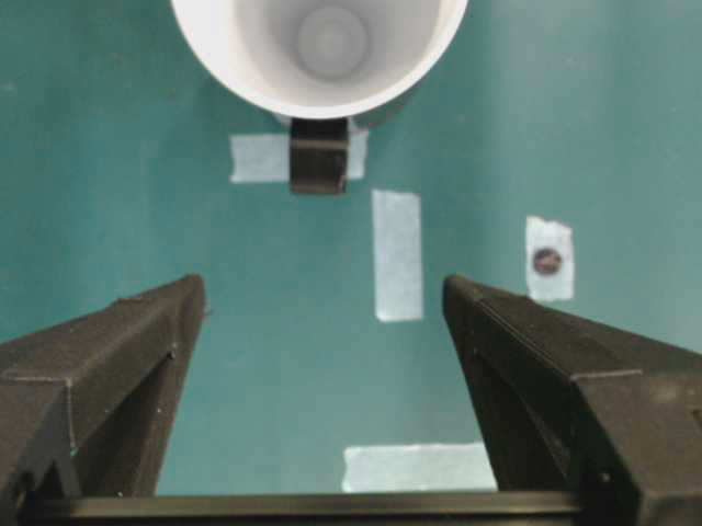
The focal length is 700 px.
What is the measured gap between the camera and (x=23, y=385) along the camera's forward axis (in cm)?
8.6

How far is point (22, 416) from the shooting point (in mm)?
80

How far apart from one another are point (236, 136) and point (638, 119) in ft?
0.511

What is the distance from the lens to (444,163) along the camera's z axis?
0.271 m

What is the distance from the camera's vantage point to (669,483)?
0.229ft

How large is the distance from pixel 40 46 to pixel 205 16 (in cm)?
10.7

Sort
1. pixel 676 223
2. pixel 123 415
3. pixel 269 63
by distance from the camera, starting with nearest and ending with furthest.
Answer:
1. pixel 123 415
2. pixel 269 63
3. pixel 676 223

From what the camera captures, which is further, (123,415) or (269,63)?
(269,63)

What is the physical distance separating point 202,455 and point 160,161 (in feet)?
0.389

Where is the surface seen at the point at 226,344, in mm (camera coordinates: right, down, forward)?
(-44, 34, 278)

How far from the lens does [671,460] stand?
0.239 ft

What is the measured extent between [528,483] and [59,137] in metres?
0.227

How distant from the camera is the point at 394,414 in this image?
0.277m

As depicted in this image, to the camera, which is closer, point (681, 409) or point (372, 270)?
point (681, 409)

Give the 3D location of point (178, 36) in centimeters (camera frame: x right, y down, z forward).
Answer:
(-6.2, -8.7, 27.2)

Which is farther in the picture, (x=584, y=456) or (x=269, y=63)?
(x=269, y=63)

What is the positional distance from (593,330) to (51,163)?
234 mm

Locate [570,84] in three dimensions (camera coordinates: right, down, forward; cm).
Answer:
(8.9, -6.7, 26.7)

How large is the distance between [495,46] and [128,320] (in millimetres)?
202

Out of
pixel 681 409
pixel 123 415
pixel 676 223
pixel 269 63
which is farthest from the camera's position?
pixel 676 223

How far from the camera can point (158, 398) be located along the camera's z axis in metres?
0.130

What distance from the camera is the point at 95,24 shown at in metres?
0.272

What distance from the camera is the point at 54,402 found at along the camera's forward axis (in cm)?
8.3
